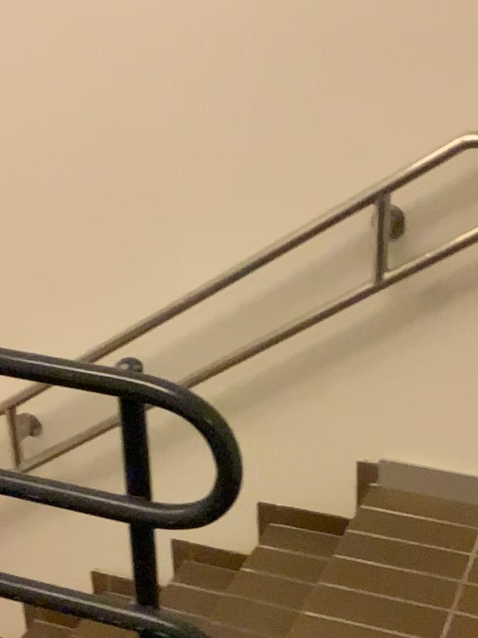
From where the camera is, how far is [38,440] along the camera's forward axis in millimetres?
2857

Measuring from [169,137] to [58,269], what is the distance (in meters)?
0.51

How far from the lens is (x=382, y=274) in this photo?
2.41 m

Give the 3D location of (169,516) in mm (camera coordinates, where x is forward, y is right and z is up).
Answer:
(1308, -85, -244)

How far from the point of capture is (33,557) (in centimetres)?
324

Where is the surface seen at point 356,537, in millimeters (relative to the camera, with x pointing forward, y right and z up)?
(2490, 279, -515)

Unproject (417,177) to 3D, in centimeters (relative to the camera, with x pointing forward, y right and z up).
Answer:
(229, 38, 30)

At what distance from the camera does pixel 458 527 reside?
247cm

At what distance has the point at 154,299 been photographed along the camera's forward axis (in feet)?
8.92

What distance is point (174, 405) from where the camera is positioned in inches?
47.0

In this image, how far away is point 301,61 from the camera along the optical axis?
2292 mm

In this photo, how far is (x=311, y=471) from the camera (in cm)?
270

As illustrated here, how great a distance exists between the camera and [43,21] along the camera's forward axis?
2.49 meters
